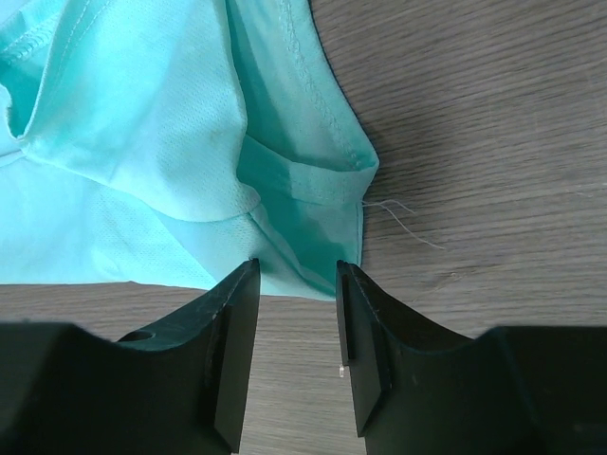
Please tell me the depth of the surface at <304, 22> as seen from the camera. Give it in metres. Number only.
0.147
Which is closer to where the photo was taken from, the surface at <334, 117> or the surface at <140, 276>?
surface at <334, 117>
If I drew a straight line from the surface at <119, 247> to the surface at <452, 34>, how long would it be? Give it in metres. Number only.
0.196
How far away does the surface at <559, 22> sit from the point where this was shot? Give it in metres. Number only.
0.117
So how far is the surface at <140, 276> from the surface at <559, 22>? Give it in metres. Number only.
0.221
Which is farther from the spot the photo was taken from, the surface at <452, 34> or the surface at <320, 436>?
surface at <320, 436>
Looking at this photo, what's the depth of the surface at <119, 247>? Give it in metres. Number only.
0.212
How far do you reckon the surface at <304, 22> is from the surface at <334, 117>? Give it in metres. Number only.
0.039
